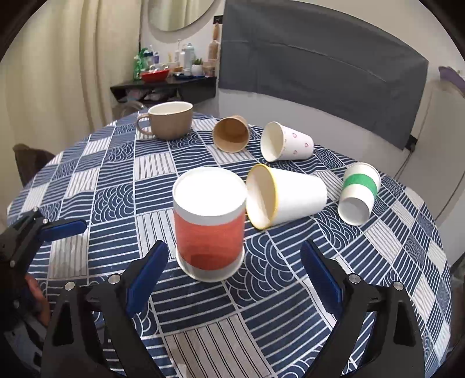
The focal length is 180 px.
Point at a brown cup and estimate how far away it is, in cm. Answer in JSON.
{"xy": [231, 135], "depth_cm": 35.3}
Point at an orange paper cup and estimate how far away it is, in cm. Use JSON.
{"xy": [209, 224], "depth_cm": 11.3}
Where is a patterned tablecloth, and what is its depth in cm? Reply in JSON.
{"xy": [122, 186], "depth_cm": 24.7}
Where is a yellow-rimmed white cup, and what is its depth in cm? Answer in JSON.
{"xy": [286, 196], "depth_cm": 17.6}
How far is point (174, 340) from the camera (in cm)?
11.1
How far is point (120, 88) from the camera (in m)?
0.827
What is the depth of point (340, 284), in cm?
6.5
